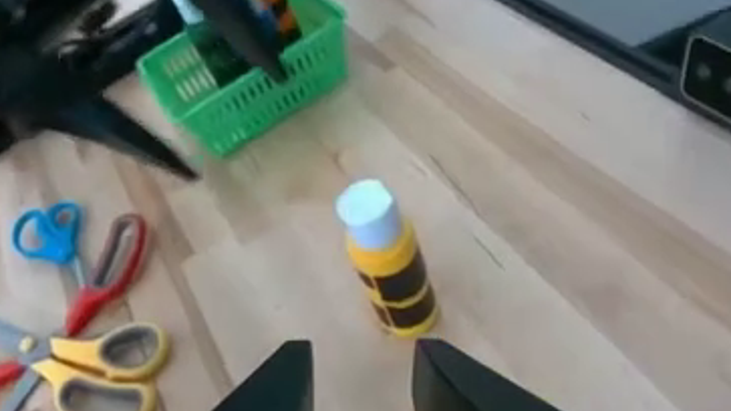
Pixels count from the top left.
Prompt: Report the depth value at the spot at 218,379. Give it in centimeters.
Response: 37.7

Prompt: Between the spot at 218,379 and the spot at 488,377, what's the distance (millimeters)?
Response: 316

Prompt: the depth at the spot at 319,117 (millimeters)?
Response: 512

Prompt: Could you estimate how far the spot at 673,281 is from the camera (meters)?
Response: 0.343

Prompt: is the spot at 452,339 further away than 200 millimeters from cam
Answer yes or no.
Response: yes

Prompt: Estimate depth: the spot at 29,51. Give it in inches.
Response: 9.3

